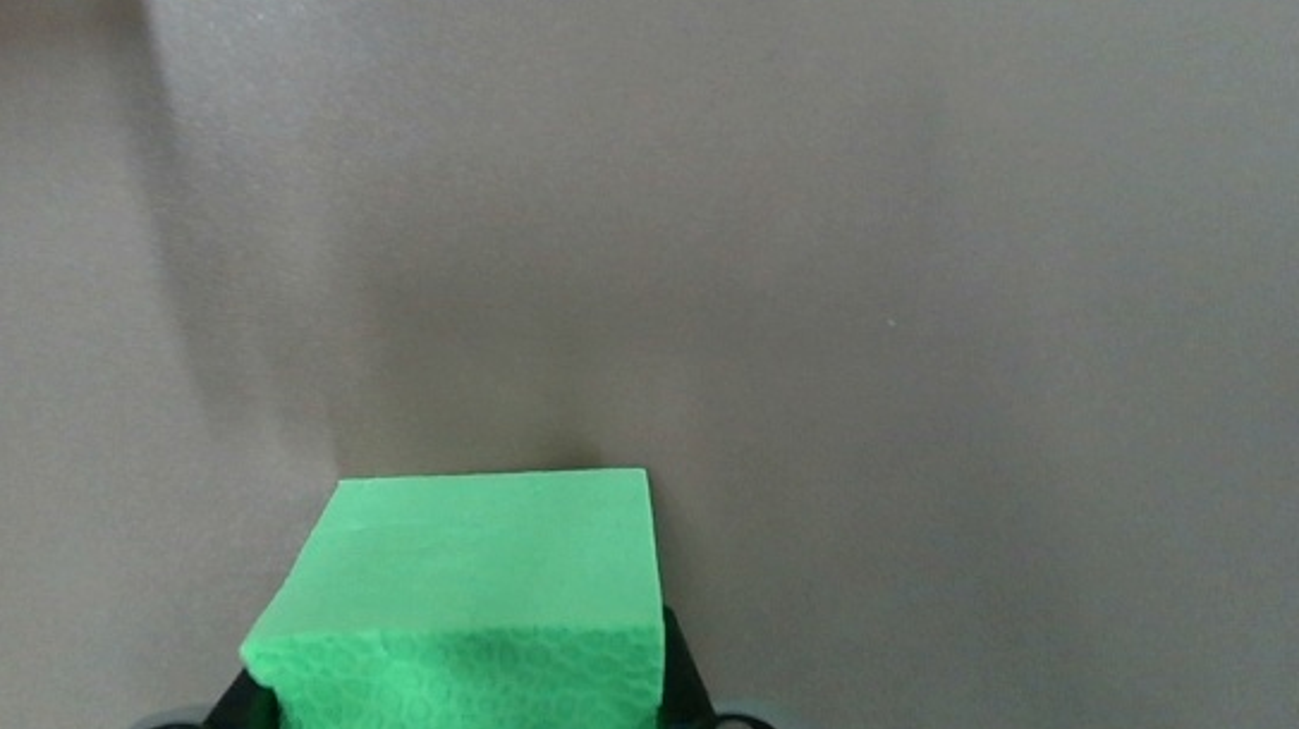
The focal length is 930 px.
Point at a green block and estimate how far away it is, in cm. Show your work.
Location: (455, 644)
Edge pixels: (272, 688), (662, 672)
Size in the image = √((662 − 272)² + (688 − 672)²) = 390 px
Real size ≈ 5.5 cm
Depth = focal length × real size / size in the image = 930 × 5.5 / 390 = 13.1 cm
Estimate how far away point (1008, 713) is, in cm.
19.8
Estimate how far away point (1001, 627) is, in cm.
19.4
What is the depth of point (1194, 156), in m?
0.18
